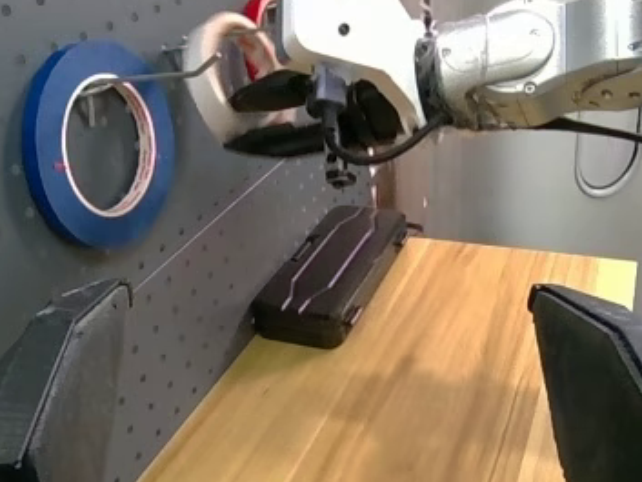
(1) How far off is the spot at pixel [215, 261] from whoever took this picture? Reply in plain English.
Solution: The estimated depth of the spot at pixel [215, 261] from the camera is 54.5 centimeters.
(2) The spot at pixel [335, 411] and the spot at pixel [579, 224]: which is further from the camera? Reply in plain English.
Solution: Of the spot at pixel [335, 411] and the spot at pixel [579, 224], the one with the larger depth is the spot at pixel [579, 224].
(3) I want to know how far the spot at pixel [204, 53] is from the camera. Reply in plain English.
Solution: The scene depth at the spot at pixel [204, 53] is 43.5 centimeters.
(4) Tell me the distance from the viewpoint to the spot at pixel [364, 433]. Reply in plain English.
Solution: The range from the camera to the spot at pixel [364, 433] is 49.6 centimeters.
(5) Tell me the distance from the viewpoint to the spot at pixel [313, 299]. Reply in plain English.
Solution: The camera sees the spot at pixel [313, 299] at a depth of 59.9 centimeters.
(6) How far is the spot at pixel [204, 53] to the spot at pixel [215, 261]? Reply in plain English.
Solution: distance from the spot at pixel [204, 53] to the spot at pixel [215, 261] is roughly 17.0 centimeters
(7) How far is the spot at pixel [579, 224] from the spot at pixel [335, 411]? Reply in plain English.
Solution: In the real scene, the spot at pixel [579, 224] and the spot at pixel [335, 411] are separated by 64.9 centimeters, point to point.
